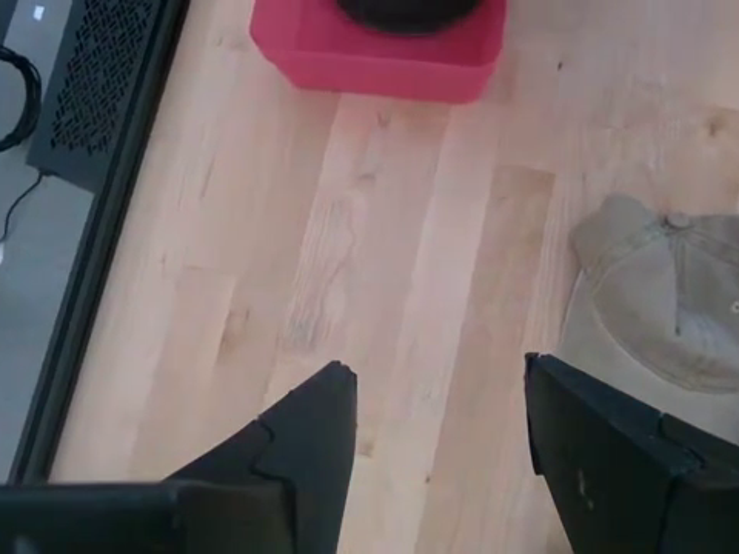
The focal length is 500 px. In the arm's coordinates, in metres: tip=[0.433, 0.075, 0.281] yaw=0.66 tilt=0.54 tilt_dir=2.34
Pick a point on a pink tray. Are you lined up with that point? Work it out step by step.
Pink tray: pixel (333, 54)
Spot straight below the gripper: (428, 376)
Error right in the picture ~ -0.068 m
Error up in the picture ~ 0.232 m
Picture right, in the arm's axes = (cos(yaw), sin(yaw)) = (cos(0.66), sin(0.66)) = (0.790, 0.613)
Picture up, in the arm's axes = (-sin(yaw), cos(yaw)) = (-0.613, 0.790)
Move = error right * picture right + error up * picture up = -0.068 * (0.790, 0.613) + 0.232 * (-0.613, 0.790) = (-0.196, 0.142) m
New position = tip + move = (0.433, 0.075) + (-0.196, 0.142) = (0.237, 0.217) m
Length of the move = sqrt((-0.196)**2 + 0.142**2) = 0.242 m
Lined up (within 0.02 m)? 0.242 >= 0.02, so no
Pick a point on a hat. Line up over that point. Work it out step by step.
Hat: pixel (699, 294)
Spot straight below the gripper: (428, 376)
Error right in the picture ~ 0.190 m
Error up in the picture ~ 0.056 m
Picture right, in the arm's axes = (cos(yaw), sin(yaw)) = (cos(0.66), sin(0.66)) = (0.790, 0.613)
Picture up, in the arm's axes = (-sin(yaw), cos(yaw)) = (-0.613, 0.790)
Move = error right * picture right + error up * picture up = 0.190 * (0.790, 0.613) + 0.056 * (-0.613, 0.790) = (0.116, 0.161) m
New position = tip + move = (0.433, 0.075) + (0.116, 0.161) = (0.549, 0.236) m
Length of the move = sqrt(0.116**2 + 0.161**2) = 0.198 m
Lined up already (within 0.02 m)? 0.198 >= 0.02, so no
